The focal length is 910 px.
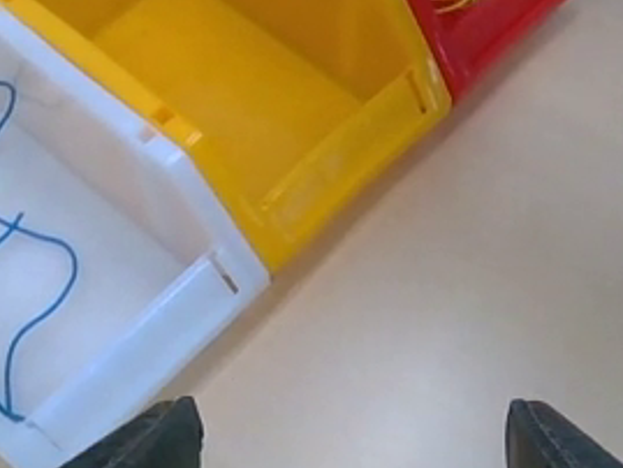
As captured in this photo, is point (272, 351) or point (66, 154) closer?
point (272, 351)

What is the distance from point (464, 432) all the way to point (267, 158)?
0.515 feet

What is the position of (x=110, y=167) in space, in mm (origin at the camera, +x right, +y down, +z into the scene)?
(-82, -26, 382)

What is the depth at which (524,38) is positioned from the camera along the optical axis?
1.556 feet

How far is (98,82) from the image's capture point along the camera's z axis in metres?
0.357

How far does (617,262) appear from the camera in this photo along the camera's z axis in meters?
0.408

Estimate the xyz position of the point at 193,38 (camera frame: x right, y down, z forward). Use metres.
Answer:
(-0.058, -0.096, 0.467)

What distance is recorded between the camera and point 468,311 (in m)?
0.395

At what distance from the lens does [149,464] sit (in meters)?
0.118

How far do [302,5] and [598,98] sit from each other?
15.5 centimetres

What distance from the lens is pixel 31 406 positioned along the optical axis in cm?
37.0

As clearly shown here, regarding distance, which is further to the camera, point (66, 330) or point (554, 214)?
point (554, 214)

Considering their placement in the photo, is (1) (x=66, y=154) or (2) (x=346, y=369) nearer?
(2) (x=346, y=369)

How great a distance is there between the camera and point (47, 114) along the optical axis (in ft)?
1.290

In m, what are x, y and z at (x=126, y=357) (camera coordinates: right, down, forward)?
(-0.068, 0.046, 0.340)

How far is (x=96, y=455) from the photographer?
0.116 m

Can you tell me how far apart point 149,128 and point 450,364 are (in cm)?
15.6

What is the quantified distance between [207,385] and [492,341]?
0.405ft

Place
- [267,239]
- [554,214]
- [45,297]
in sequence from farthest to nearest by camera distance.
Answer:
[554,214] > [45,297] > [267,239]

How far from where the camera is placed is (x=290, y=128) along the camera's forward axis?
440 millimetres

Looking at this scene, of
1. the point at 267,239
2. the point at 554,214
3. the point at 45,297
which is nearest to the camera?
the point at 267,239

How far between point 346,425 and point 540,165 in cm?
16.1

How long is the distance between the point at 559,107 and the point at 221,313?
0.680 feet
